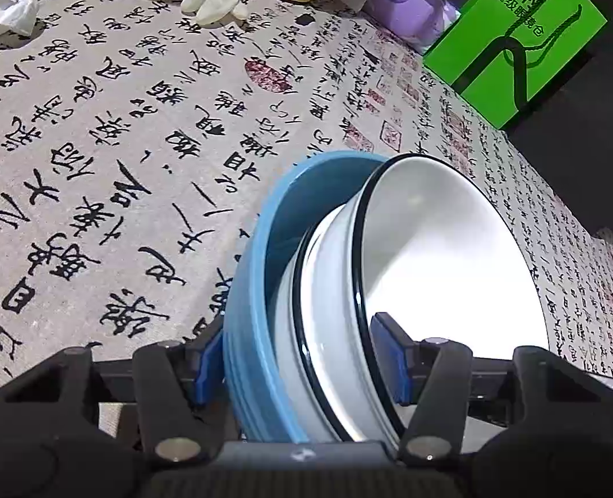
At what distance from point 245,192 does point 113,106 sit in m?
0.094

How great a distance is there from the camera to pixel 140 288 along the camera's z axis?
179mm

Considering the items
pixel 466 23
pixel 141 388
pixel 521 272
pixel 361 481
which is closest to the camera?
pixel 361 481

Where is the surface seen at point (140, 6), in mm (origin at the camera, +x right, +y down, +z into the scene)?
(-135, -194, 289)

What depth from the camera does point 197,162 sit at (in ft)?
0.778

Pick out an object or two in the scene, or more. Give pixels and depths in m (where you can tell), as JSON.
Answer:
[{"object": "green bag", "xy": [520, 32], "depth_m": 0.539}, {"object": "blue bowl", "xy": [250, 273]}, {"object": "calligraphy-print tablecloth", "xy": [37, 158], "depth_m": 0.178}]

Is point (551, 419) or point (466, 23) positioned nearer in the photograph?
point (551, 419)

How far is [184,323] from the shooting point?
0.182m

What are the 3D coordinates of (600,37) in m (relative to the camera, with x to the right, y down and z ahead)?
(0.491, -0.341, 0.523)

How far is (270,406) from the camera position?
10.2 cm

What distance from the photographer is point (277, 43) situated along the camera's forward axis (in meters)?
0.374

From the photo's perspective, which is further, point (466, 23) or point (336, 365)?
point (466, 23)

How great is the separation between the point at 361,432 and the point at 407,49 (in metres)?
0.645

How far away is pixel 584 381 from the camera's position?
0.251ft

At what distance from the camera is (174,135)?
0.238 m

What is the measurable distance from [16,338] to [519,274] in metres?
0.211

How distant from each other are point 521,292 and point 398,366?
0.095 meters

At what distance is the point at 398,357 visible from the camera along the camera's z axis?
11.4 centimetres
